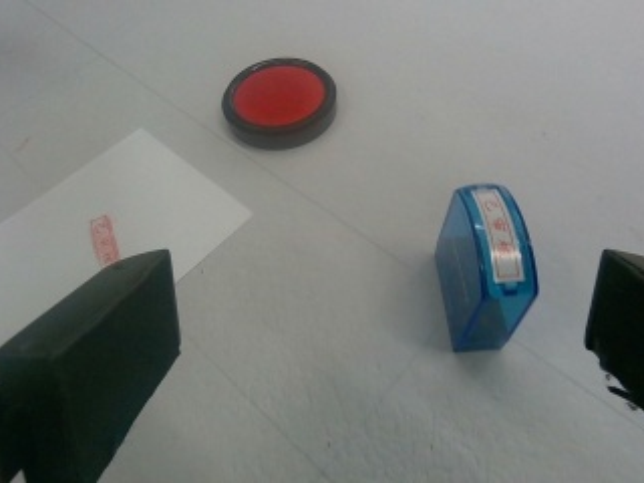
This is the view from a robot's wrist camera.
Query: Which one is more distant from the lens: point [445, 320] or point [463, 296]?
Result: Point [445, 320]
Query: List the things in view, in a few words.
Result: Blue stamp, red ink pad, marked white paper, dark gripper fingers
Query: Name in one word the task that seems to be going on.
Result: Stamping
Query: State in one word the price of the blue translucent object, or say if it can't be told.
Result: Unknown
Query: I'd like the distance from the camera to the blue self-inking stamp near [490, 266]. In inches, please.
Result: 5.6 inches
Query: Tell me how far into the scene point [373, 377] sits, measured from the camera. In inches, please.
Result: 7.1 inches
